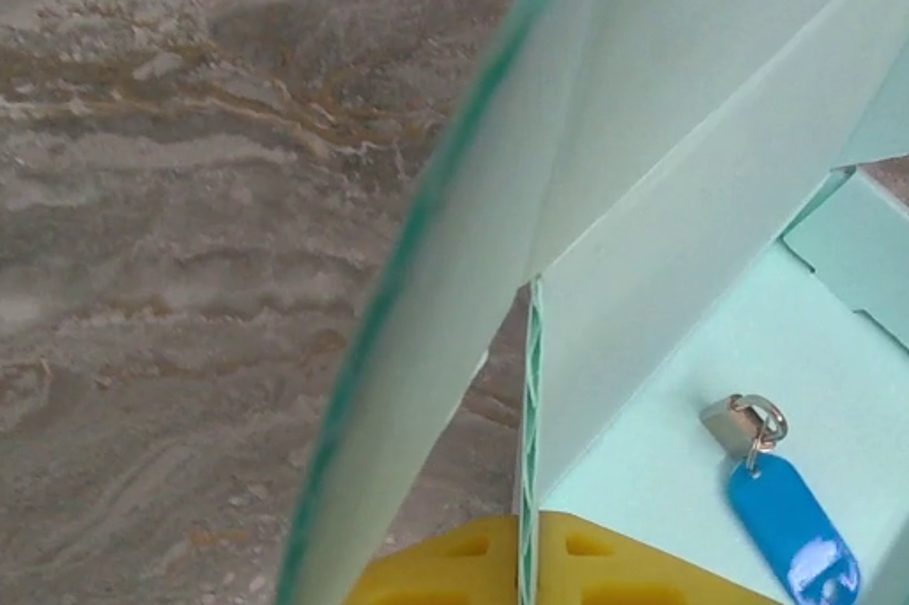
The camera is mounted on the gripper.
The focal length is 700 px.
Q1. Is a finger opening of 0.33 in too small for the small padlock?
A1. yes

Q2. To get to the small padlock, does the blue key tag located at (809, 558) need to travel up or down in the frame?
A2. up

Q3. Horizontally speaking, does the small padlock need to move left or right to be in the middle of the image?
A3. left

